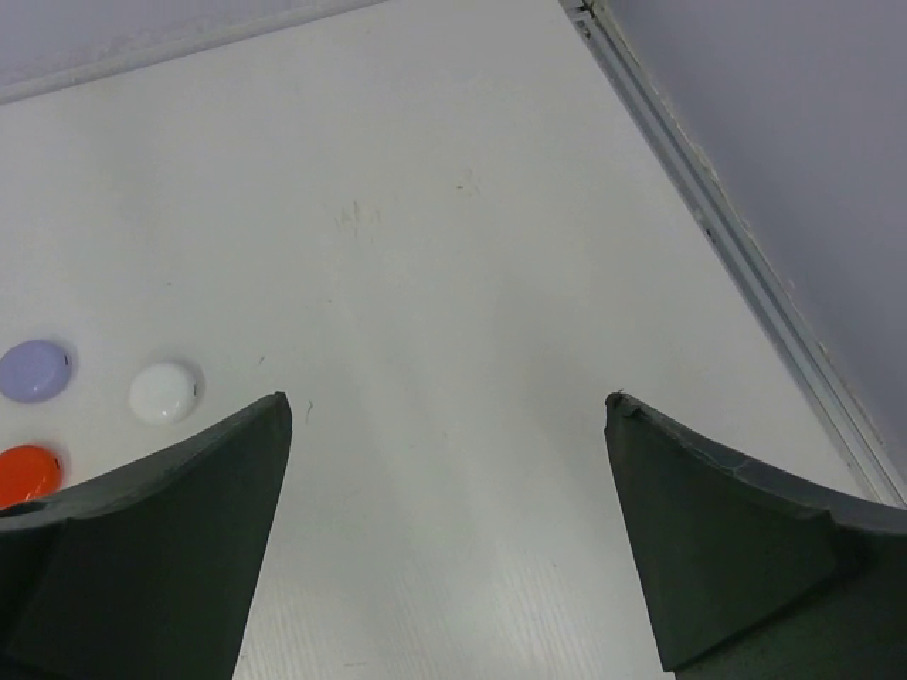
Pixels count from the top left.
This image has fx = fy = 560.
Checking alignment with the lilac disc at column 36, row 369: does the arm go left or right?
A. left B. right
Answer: A.
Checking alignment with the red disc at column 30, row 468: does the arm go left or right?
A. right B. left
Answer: B.
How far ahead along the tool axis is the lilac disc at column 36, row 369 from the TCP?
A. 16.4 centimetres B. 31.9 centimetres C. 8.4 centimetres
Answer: A.
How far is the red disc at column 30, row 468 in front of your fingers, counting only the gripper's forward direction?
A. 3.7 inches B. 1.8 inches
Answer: A.
